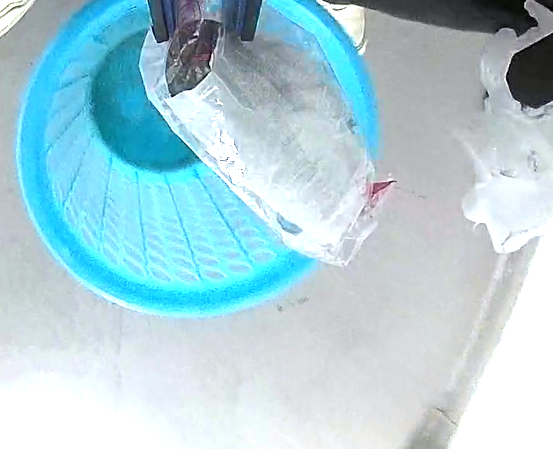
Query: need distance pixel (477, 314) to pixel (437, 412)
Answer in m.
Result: Around 0.266 meters, point to point.
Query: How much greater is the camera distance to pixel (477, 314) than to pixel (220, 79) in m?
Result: Pixel (477, 314) sits 0.784 meters further back.
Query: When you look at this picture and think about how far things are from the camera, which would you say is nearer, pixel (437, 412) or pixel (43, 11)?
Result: Should be pixel (43, 11).
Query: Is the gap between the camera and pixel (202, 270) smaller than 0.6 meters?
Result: Yes
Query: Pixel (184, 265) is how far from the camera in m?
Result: Around 0.401 meters.
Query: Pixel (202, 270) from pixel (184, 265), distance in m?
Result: About 0.016 meters, straight-line.
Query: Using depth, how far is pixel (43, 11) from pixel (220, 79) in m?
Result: Just about 0.439 meters.
